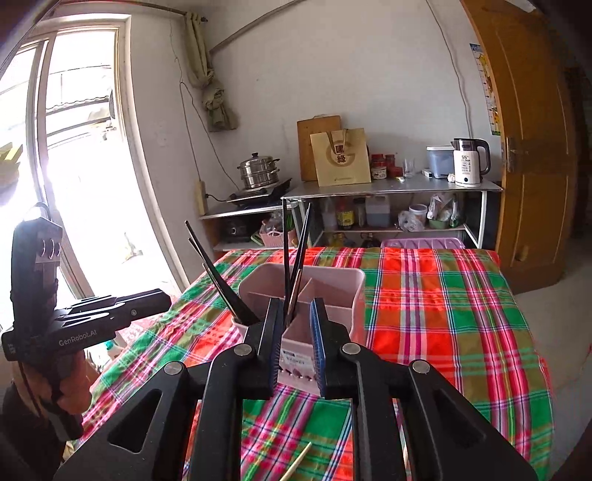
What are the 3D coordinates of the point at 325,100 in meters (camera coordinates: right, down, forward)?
(0.206, -0.999, 1.297)

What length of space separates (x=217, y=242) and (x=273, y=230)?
1.737ft

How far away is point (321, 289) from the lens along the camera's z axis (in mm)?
289

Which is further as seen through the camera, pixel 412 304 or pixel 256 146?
pixel 256 146

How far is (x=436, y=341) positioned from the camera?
10.61 inches

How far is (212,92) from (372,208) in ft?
4.786

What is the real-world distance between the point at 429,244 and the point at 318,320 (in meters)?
1.380

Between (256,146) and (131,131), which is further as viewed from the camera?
(256,146)

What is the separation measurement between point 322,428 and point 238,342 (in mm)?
213

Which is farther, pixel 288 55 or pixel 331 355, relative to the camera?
pixel 288 55

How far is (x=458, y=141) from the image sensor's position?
0.796 meters

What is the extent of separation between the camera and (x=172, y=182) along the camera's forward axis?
4.134ft

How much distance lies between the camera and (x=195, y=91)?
1.282 m

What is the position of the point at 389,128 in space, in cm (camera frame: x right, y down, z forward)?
(61.4, -77.4, 123.6)

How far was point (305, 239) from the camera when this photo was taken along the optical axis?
23.1cm

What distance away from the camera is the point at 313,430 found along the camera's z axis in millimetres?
205

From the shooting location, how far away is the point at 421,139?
3.875 ft

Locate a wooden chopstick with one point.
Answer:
[296, 463]
